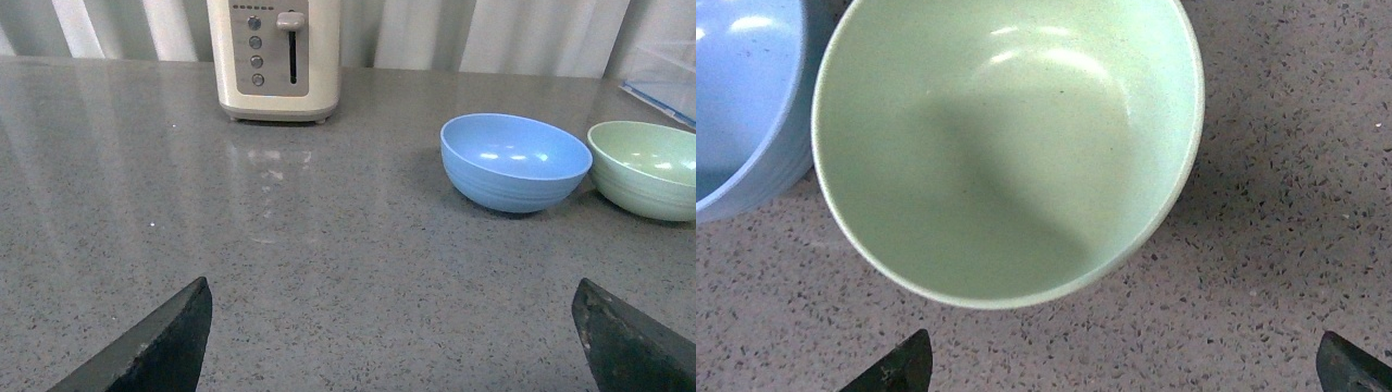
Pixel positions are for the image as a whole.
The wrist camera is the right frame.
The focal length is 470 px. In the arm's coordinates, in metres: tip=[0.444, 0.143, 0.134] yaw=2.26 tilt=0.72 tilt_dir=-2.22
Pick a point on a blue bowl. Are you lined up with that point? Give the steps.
Blue bowl: pixel (738, 65)
Spot straight below the gripper: (1138, 332)
Offset right in the picture ≈ -0.201 m
Offset up in the picture ≈ 0.128 m
Picture right, in the arm's axes = (cos(yaw), sin(yaw)) = (cos(2.26), sin(2.26)) = (-0.636, 0.772)
Picture up, in the arm's axes = (-sin(yaw), cos(yaw)) = (-0.772, -0.636)
Move = offset right * picture right + offset up * picture up = -0.201 * (-0.636, 0.772) + 0.128 * (-0.772, -0.636) = (0.029, -0.237) m
New position = tip + move = (0.444, 0.143) + (0.029, -0.237) = (0.473, -0.094) m
Distance to move = sqrt(0.029^2 + (-0.237)^2) = 0.239 m
Lined up (within 0.02 m)? 0.239 >= 0.02, so no
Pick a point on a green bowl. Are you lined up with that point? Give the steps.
Green bowl: pixel (1005, 124)
Spot straight below the gripper: (1138, 332)
Offset right in the picture ≈ -0.058 m
Offset up in the picture ≈ 0.089 m
Picture right, in the arm's axes = (cos(yaw), sin(yaw)) = (cos(2.26), sin(2.26)) = (-0.636, 0.772)
Picture up, in the arm's axes = (-sin(yaw), cos(yaw)) = (-0.772, -0.636)
Move = offset right * picture right + offset up * picture up = -0.058 * (-0.636, 0.772) + 0.089 * (-0.772, -0.636) = (-0.032, -0.101) m
New position = tip + move = (0.444, 0.143) + (-0.032, -0.101) = (0.412, 0.042) m
Distance to move = sqrt((-0.032)^2 + (-0.101)^2) = 0.106 m
Lined up (within 0.02 m)? 0.106 >= 0.02, so no
